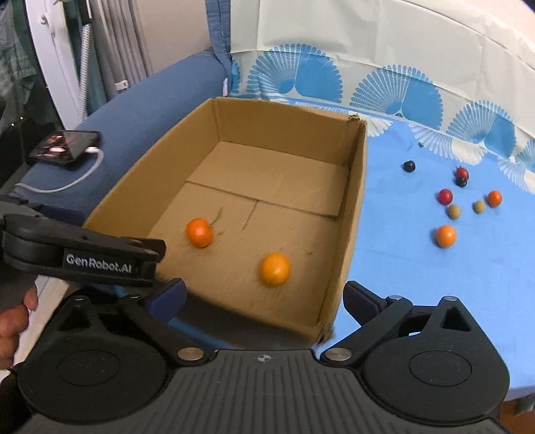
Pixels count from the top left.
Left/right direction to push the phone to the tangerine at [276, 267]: right.
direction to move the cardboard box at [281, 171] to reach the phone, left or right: left
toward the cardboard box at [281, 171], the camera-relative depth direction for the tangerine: farther
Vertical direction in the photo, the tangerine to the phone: up.
